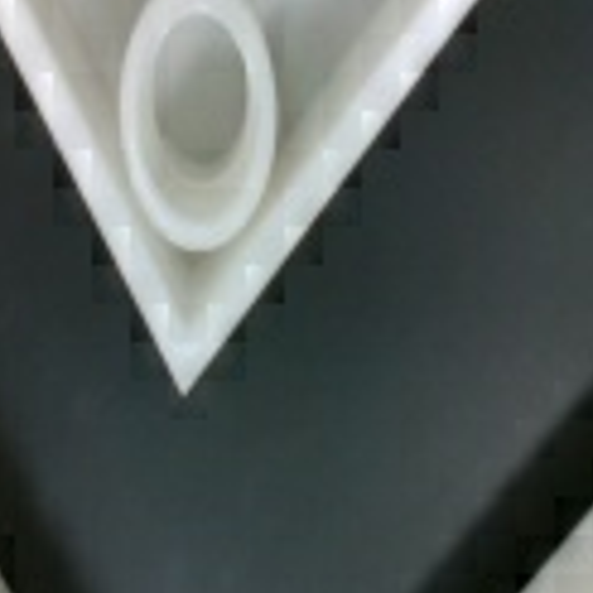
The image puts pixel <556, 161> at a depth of 0.194 m.
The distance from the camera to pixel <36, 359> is 0.191 m.
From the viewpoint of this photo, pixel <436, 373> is 0.202 m away.
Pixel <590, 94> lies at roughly 0.192 m from the camera.
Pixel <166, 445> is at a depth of 0.199 m.
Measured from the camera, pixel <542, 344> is 0.203 m away.
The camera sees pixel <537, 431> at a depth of 0.207 m.
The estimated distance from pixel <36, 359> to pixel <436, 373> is 0.104 m.
